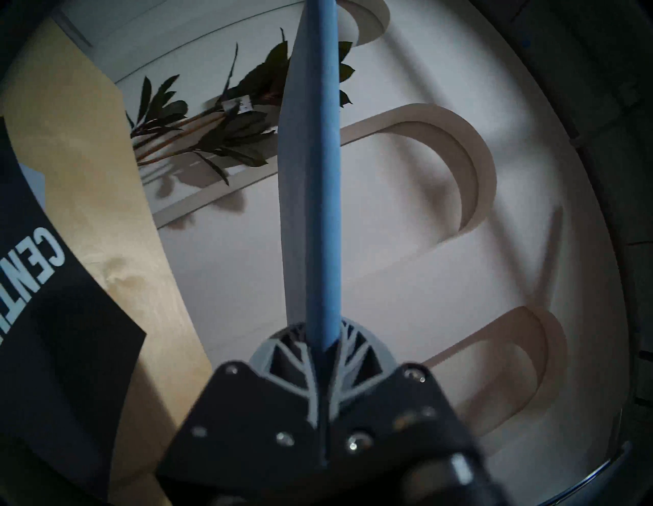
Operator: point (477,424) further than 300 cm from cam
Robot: no
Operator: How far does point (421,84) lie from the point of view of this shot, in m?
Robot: 1.335 m
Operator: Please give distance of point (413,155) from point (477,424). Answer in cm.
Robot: 176.1 cm
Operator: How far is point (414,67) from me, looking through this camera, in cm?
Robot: 134.4 cm
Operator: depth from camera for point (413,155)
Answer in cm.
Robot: 150.3 cm
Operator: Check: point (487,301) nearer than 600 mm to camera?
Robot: no
